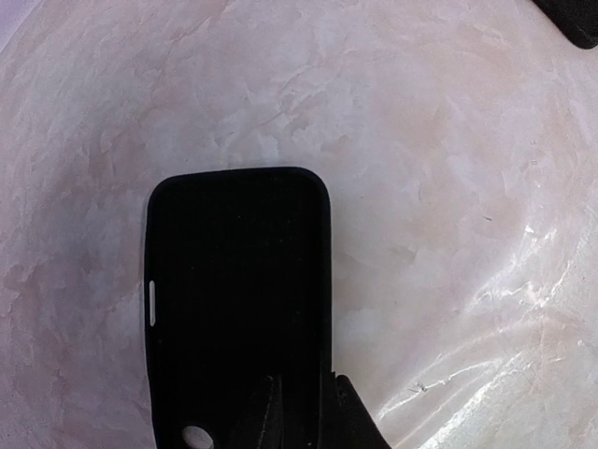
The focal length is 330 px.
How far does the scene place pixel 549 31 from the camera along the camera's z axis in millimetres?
125

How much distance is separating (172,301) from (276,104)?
0.10 m

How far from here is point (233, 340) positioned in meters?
0.13

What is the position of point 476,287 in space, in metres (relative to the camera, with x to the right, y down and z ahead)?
(0.071, 0.025, 0.118)

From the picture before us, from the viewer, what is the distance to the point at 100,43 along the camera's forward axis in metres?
0.16

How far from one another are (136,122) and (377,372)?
16.0 centimetres

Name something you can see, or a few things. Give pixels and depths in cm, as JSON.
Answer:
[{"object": "case", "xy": [238, 299], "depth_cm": 12.7}]

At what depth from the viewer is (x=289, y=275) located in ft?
0.41

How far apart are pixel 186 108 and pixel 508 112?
0.495 ft

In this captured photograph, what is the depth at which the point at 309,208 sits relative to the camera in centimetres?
12.8

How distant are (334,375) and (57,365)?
0.15 metres

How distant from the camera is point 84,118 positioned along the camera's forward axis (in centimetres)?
15.3

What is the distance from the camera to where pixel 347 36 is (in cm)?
13.8

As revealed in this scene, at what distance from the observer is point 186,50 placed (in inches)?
5.85

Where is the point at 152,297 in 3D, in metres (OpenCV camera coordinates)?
(-0.065, 0.032, 0.133)
